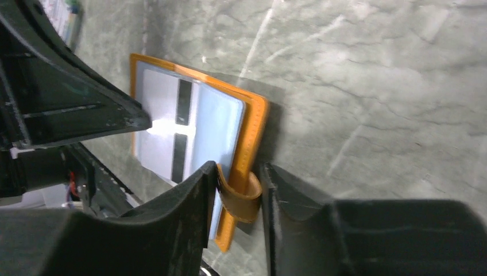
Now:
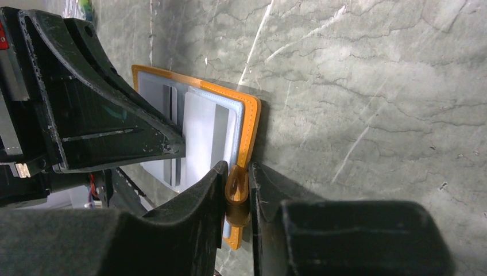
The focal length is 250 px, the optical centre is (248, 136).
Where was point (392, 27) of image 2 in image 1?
[385, 36]
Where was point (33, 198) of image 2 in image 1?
[6, 196]
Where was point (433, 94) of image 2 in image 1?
[419, 97]
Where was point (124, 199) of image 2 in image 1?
[108, 197]
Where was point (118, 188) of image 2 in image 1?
[102, 186]
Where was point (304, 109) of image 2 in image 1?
[301, 108]
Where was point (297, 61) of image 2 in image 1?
[296, 63]
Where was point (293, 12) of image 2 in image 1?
[293, 17]
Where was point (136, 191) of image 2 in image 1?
[122, 189]
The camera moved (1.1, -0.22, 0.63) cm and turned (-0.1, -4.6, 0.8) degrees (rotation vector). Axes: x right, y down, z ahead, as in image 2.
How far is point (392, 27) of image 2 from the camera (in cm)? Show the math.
Match in image 1: (385, 36)
Lens distortion: small
Without the rotation = (385, 36) rotated by (0.1, 4.6, -0.8) degrees = (411, 28)
Shift in x = 411 - 392 = 19 px
Pixels from centre = 411 - 248 = 163 px
Depth = (focal length * move right - pixels from centre * move ahead) / shift = (250 * 1.1 - 163 * 0.63) / 19 = (275 - 102.69) / 19 = 172.31 / 19 = 9.1 cm
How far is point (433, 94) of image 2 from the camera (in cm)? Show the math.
Match in image 1: (419, 97)
Lens distortion: small
Without the rotation = (419, 97) rotated by (0.1, 4.6, -0.8) degrees = (450, 91)
Shift in x = 450 - 433 = 17 px
Pixels from centre = 450 - 248 = 202 px
Depth = (focal length * move right - pixels from centre * move ahead) / shift = (250 * 1.1 - 202 * 0.63) / 17 = (275 - 127.26) / 17 = 147.74 / 17 = 8.7 cm
